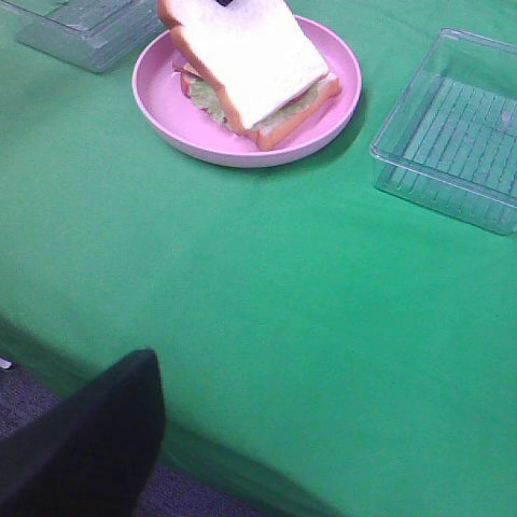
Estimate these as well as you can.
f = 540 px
Lateral offset direction of the plate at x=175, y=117 relative to the TCP: left or right? -> Left.
Sideways adjustment for the bread slice at x=248, y=49 in centimetres? No need to be exact. -> 7 cm to the left.
If the hand keeps moving straight where it points, how far until the fingertips are level with the plate in centimetres? No need to be exact. -> About 40 cm.
How far in front of the tool tip does the bread slice at x=248, y=49 sit along the approach axis, ignoring sideways offset in centimetres? No need to be exact. -> About 39 cm.
